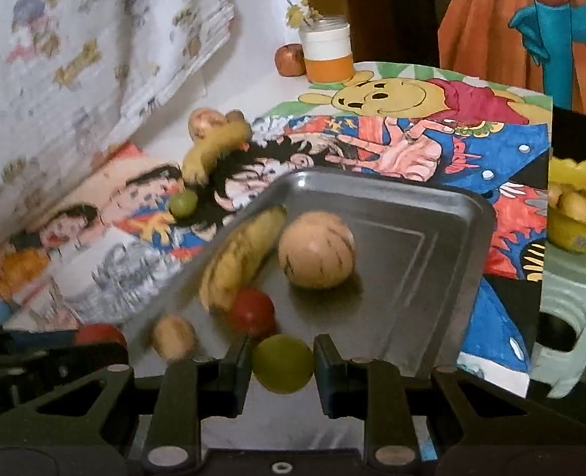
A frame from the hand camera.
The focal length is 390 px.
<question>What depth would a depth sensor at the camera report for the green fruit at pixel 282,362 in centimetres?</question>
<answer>13.3 centimetres</answer>
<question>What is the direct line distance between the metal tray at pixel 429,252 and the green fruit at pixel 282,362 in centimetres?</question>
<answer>18.0 centimetres</answer>
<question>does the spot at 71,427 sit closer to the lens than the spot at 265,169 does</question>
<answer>Yes</answer>
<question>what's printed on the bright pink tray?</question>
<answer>the tray is plain grey</answer>
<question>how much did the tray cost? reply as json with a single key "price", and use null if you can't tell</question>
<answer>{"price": null}</answer>
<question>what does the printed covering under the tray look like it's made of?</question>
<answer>fabric or thin plastic</answer>
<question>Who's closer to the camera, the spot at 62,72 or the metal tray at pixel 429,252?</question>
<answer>The metal tray at pixel 429,252</answer>
